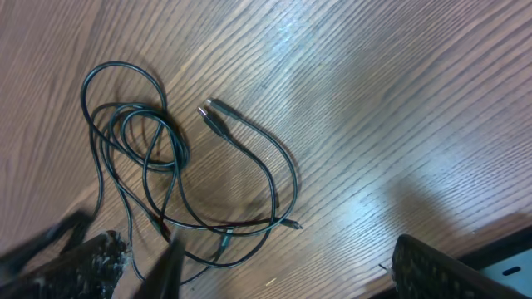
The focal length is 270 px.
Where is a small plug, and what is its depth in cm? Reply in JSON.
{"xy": [211, 120], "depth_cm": 31.1}
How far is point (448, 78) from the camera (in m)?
0.246
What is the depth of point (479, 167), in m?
0.265
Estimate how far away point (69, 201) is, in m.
0.417
